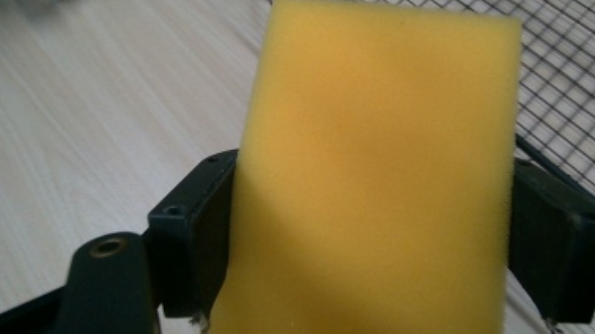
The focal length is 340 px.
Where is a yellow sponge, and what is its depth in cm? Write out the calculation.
Location: (373, 180)
Edge pixels: (239, 164), (510, 182)
Apparent span = sqrt((510 - 239)**2 + (182 - 164)**2) = 272 px
Actual span ~ 6.7 cm
Distance = focal length * actual span / apparent span = 340 * 6.7 / 272 = 8.4 cm
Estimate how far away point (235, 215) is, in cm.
8.5
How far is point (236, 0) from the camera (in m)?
0.267
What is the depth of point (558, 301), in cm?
6.7
